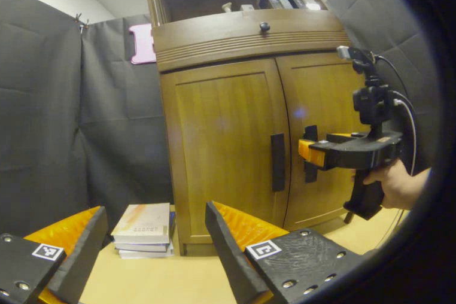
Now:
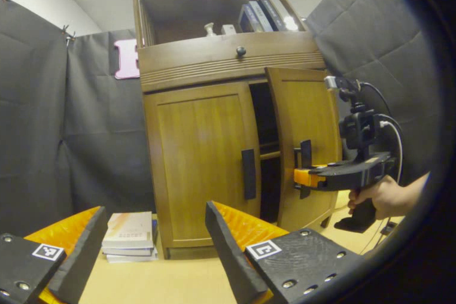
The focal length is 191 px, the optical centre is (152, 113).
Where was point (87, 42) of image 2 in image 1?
[101, 28]
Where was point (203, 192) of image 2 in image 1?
[226, 181]
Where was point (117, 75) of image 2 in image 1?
[133, 60]
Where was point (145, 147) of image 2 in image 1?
[164, 134]
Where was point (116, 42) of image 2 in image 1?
[131, 27]
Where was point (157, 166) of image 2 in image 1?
[176, 153]
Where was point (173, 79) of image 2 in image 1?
[192, 56]
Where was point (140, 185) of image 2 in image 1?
[159, 174]
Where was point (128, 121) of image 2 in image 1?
[146, 108]
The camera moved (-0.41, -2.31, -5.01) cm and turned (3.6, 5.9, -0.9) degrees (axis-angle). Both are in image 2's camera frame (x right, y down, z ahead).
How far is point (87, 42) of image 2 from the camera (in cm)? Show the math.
Same point in image 1: (101, 28)
Lens distortion: too large to triangulate
Estimated depth ~ 138.4 cm
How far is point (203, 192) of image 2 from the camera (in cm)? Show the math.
Same point in image 1: (226, 181)
Lens distortion: too large to triangulate
Estimated depth ~ 47.7 cm
